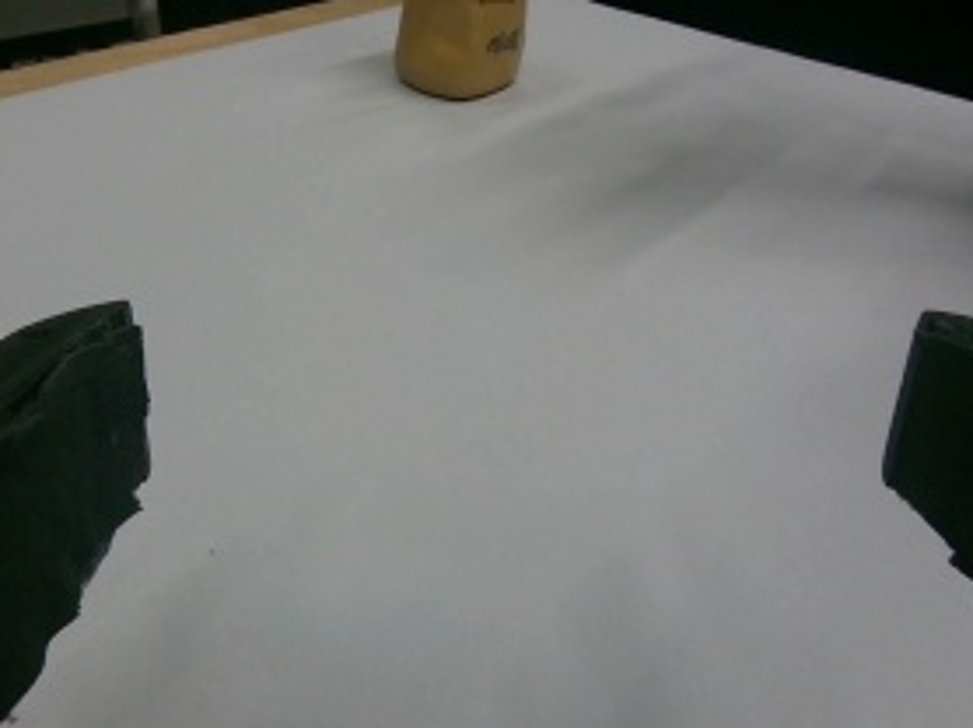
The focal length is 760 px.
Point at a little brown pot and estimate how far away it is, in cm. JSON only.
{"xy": [463, 43], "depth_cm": 44.6}
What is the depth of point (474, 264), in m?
0.32
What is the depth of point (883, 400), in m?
0.27
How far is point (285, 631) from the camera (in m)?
0.18
